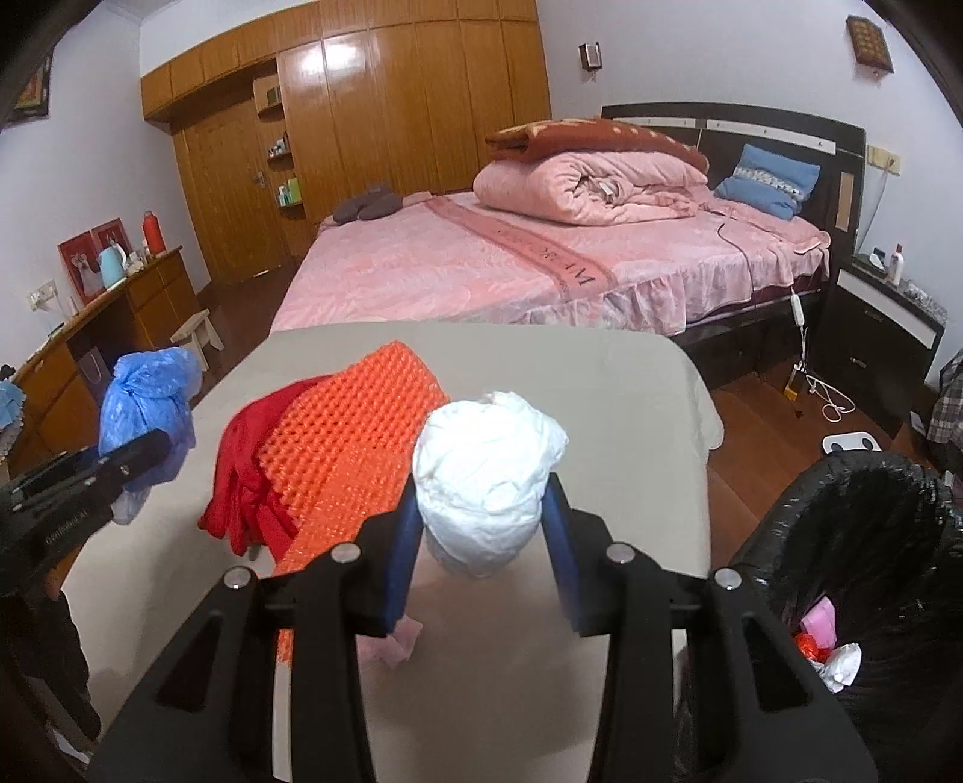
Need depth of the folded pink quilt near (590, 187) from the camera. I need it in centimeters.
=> 93.2 cm
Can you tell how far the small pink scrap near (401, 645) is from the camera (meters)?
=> 0.162 m
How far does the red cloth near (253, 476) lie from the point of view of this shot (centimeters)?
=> 19.9 cm
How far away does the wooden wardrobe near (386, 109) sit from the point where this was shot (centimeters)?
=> 227.2 cm
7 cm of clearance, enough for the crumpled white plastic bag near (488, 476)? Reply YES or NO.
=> YES
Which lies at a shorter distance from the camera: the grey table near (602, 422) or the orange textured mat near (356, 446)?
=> the orange textured mat
